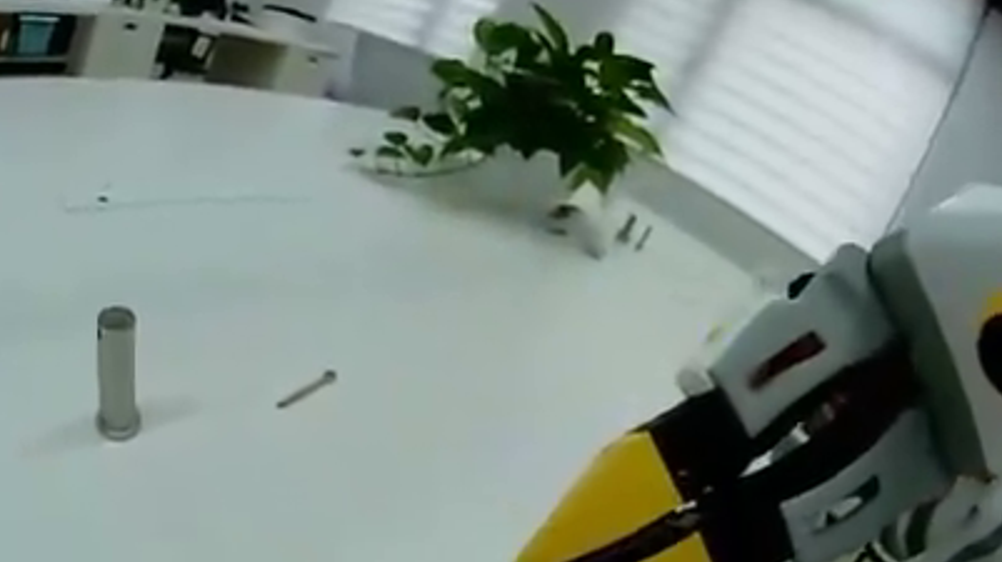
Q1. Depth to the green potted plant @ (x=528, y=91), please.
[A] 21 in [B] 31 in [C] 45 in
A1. B

